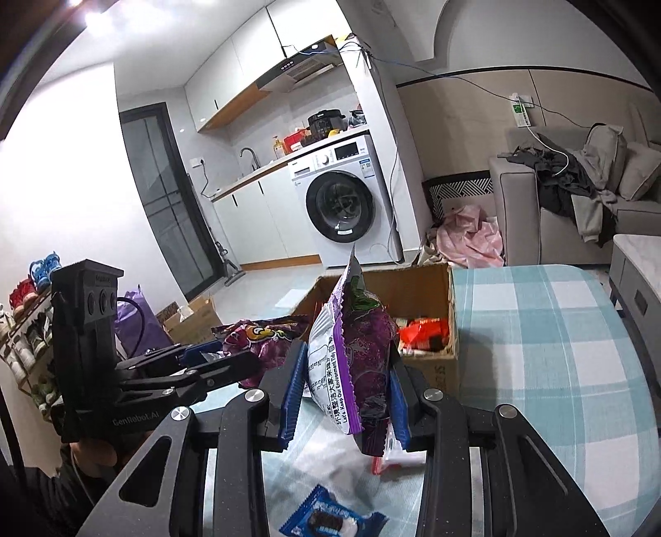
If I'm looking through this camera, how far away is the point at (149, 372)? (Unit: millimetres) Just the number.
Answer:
155
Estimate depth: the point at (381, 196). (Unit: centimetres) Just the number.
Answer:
159
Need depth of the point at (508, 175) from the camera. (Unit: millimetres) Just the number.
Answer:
939
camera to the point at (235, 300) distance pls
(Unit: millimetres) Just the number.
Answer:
2198
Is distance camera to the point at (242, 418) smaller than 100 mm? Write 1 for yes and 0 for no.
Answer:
1
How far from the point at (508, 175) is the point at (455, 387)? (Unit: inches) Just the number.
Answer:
46
